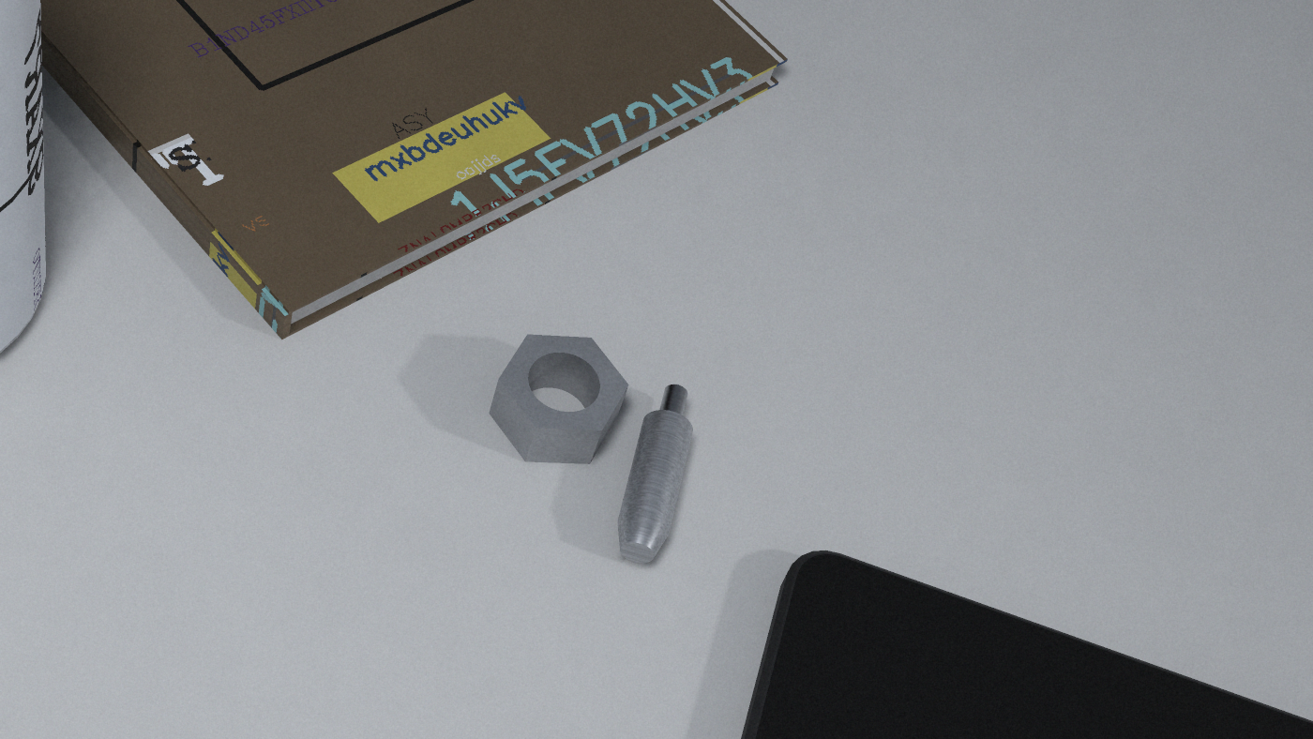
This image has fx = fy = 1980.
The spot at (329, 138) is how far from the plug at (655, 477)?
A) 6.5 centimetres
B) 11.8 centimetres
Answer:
B)
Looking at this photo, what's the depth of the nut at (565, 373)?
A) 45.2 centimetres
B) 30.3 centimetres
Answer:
A)
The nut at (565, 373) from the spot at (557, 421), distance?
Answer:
2.1 centimetres
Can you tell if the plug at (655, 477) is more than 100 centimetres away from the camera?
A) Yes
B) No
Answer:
B)
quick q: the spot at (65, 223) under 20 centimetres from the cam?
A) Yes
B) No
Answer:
B)
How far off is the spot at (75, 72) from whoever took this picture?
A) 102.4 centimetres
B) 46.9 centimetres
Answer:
B)
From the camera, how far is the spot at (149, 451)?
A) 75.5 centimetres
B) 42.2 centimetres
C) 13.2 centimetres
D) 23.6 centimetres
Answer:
B)
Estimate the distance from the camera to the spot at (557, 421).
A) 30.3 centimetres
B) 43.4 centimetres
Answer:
B)
